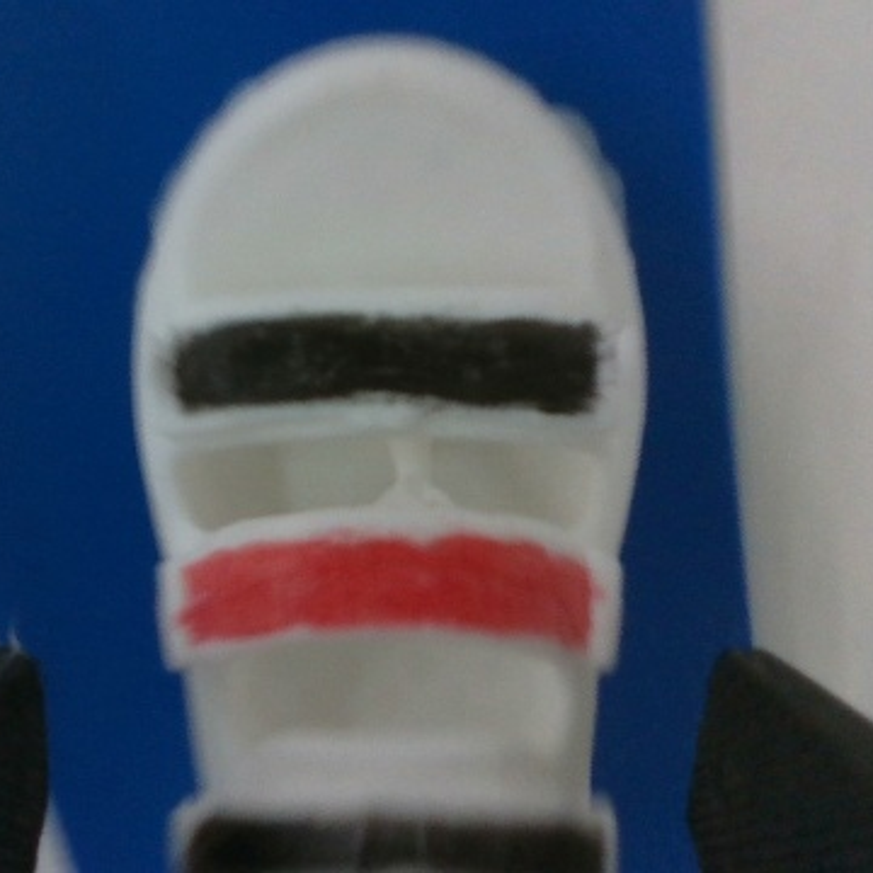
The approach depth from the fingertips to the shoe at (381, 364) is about 0.008 metres.
